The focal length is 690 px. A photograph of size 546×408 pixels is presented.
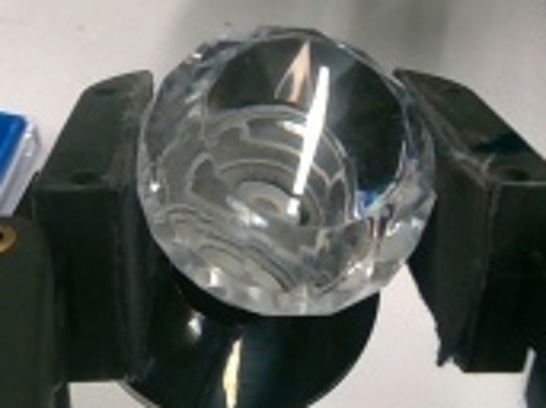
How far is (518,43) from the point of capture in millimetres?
284

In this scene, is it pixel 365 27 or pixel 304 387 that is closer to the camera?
pixel 304 387

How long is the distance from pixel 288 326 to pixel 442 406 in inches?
4.36

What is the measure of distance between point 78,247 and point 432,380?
151 mm

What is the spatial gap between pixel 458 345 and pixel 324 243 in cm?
2.1

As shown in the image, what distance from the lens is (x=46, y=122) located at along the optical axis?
242 mm

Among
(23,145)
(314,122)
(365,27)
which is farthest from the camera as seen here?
(365,27)

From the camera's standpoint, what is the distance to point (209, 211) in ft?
0.308

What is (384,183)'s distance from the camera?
0.319ft

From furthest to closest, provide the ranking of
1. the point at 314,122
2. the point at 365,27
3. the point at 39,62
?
the point at 365,27 > the point at 39,62 > the point at 314,122

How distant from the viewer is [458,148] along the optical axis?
91 millimetres

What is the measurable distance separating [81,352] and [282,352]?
0.036m

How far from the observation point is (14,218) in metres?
0.080

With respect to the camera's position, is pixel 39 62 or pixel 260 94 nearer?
pixel 260 94

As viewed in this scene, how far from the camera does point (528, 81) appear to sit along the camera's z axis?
0.895ft

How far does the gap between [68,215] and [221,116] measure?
31 millimetres

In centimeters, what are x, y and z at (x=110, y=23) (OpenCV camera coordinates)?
(-6.5, -7.2, 26.9)

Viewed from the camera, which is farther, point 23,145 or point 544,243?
point 23,145

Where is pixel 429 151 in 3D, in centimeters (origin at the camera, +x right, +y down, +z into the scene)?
(2.2, -0.7, 9.7)

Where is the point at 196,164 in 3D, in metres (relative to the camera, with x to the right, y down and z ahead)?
(-0.011, -0.006, 0.097)

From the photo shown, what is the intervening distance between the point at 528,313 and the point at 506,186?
18 millimetres

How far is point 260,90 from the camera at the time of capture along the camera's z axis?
104 mm

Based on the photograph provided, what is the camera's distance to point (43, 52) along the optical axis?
0.850ft
